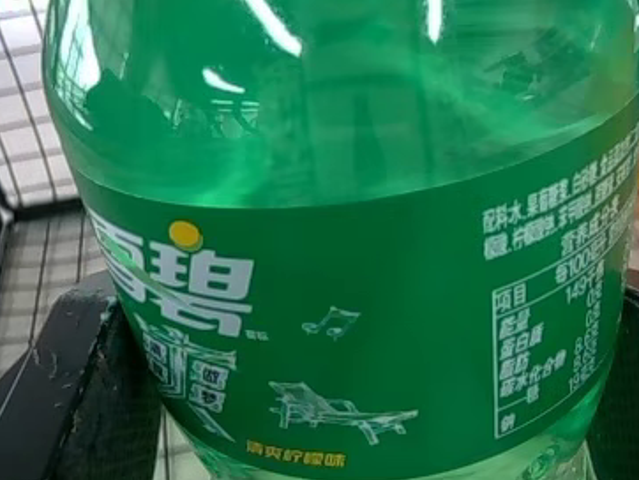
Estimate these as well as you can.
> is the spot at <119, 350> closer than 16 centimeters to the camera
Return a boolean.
True
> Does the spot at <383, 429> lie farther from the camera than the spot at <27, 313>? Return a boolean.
False
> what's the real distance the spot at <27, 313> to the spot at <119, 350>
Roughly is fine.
18 centimeters
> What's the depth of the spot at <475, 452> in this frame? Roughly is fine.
7 centimeters
